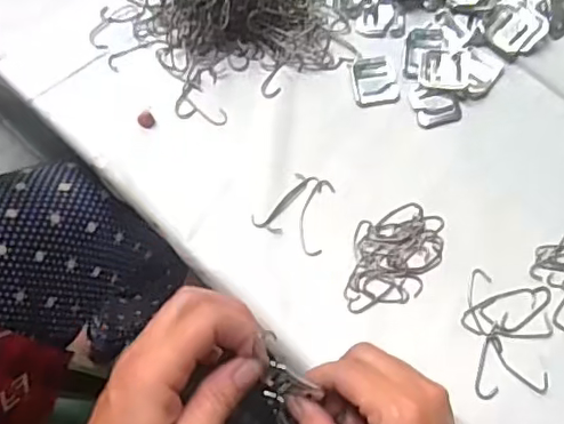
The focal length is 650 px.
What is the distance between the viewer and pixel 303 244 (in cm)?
41.6

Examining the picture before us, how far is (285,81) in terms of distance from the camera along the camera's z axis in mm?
462

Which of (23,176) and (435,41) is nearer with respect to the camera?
(435,41)

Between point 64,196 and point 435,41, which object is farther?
point 64,196

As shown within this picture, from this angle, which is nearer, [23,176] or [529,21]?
[529,21]

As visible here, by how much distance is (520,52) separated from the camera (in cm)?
45.9

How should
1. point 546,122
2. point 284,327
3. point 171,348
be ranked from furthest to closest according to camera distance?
1. point 546,122
2. point 284,327
3. point 171,348

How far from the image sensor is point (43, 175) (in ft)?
1.87

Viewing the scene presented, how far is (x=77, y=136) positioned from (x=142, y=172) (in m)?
0.06

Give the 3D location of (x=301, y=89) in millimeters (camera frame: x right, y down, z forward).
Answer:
(15, -84, 460)

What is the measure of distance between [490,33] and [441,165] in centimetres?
10.6

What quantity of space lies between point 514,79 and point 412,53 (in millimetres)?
73

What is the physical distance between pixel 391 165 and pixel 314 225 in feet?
0.22

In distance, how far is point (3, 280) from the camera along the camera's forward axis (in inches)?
20.18

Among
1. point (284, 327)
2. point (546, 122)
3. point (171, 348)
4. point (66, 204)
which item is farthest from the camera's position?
point (66, 204)

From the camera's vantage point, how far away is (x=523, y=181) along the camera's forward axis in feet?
1.40

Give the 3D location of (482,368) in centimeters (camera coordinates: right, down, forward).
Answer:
(12.1, 9.4, 37.9)

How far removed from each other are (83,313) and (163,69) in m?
0.24

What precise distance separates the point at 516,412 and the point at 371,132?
20.3 centimetres

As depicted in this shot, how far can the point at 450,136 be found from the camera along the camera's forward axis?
17.43 inches

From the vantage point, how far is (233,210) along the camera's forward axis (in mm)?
427

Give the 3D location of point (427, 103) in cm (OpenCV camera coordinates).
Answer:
(10.1, -7.4, 44.9)

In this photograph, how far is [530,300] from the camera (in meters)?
0.39
